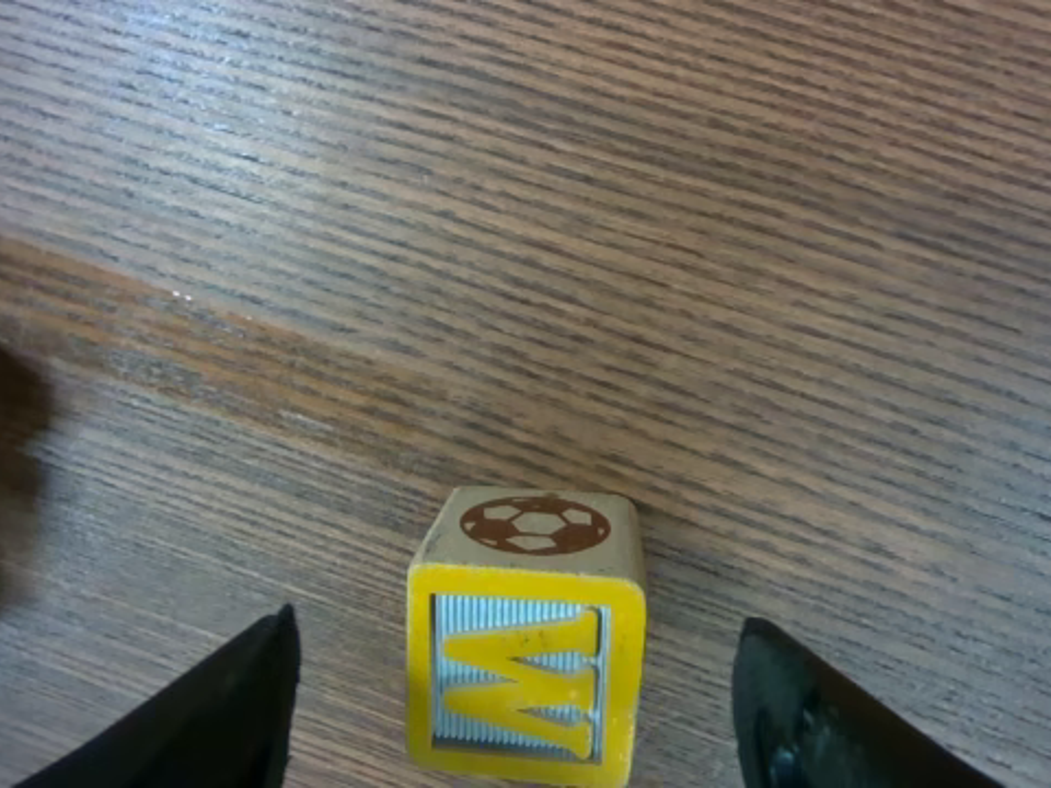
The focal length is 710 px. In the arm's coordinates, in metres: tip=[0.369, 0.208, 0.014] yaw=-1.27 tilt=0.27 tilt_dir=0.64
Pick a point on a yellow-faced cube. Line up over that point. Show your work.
Yellow-faced cube: pixel (526, 583)
Going straight down, the gripper lands at: (514, 653)
Offset right in the picture ≈ 0.003 m
Offset up in the picture ≈ 0.015 m
Picture right, in the arm's axes = (cos(yaw), sin(yaw)) = (cos(-1.27), sin(-1.27)) = (0.296, -0.955)
Picture up, in the arm's axes = (-sin(yaw), cos(yaw)) = (0.955, 0.296)
Move = offset right × picture right + offset up × picture up = 0.003 × (0.296, -0.955) + 0.015 × (0.955, 0.296) = (0.015, 0.002) m
Goal = tip + move = (0.369, 0.208) + (0.015, 0.002) = (0.384, 0.210) m
Length of the move = √(0.015² + 0.002²) = 0.015 m
Lined up already (within 0.02 m)? 0.015 < 0.02, so yes
